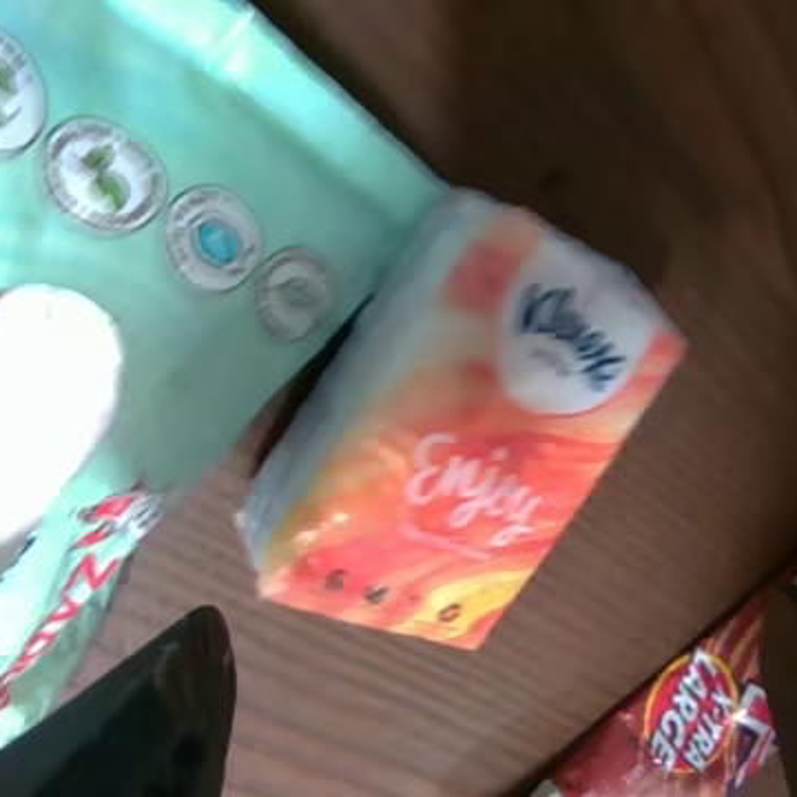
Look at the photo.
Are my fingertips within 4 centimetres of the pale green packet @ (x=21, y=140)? nope
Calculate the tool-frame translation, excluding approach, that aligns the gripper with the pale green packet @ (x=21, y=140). left 5.2 centimetres and up 6.4 centimetres
